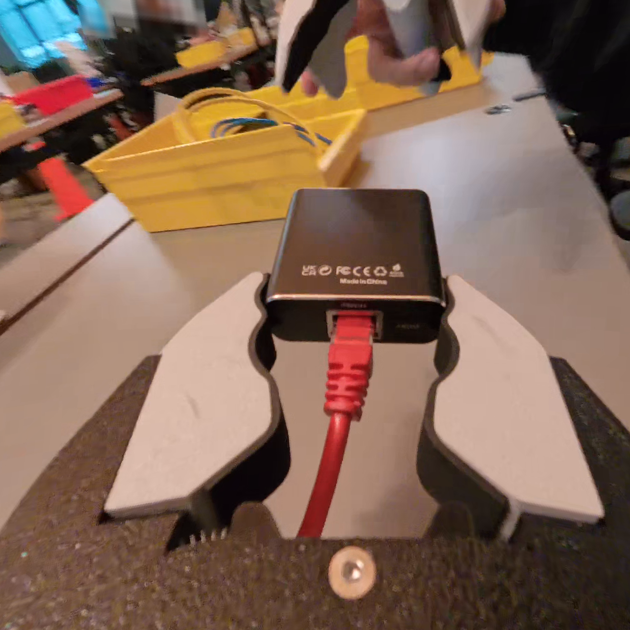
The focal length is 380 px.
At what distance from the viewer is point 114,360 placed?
346 millimetres

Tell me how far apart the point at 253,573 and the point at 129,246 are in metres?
0.548

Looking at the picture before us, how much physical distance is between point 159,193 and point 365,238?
42.9 centimetres

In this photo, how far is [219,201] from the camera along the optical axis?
1.524ft

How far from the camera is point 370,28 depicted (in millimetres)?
246

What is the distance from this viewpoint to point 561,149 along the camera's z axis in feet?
1.249

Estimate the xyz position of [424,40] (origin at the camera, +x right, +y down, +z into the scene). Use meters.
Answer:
(0.072, -0.176, 0.234)

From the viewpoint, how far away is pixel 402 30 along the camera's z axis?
23.2cm

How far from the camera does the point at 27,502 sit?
66 millimetres

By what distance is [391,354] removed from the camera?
0.251 m

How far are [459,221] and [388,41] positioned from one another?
6.25 inches

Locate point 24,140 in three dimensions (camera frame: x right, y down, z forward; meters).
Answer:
(-1.200, -0.748, 1.756)

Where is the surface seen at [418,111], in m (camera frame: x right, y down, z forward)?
(0.180, -0.347, 0.626)

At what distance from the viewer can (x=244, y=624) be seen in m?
0.046

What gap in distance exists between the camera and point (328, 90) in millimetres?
238

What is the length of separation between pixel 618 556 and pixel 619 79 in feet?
1.091
